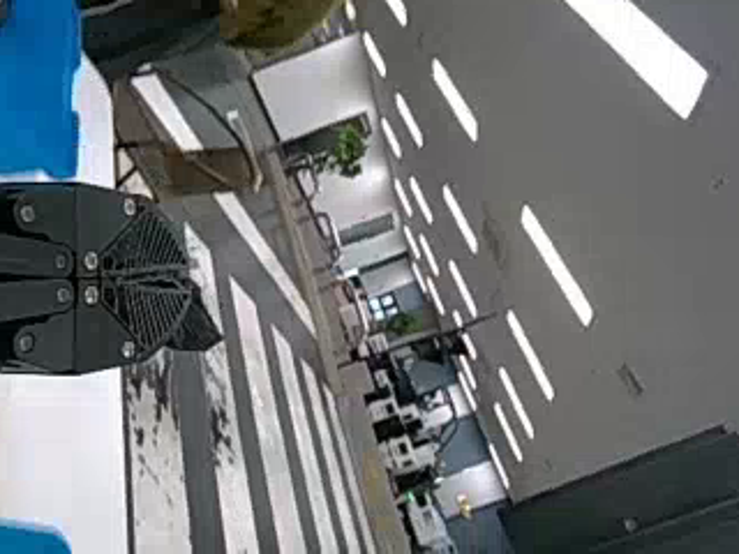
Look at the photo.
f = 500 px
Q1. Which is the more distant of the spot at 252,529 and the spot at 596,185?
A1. The spot at 596,185.

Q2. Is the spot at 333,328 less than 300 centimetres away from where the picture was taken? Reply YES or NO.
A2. NO.

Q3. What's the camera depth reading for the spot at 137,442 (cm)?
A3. 189 centimetres.

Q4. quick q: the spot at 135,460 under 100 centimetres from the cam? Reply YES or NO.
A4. NO.

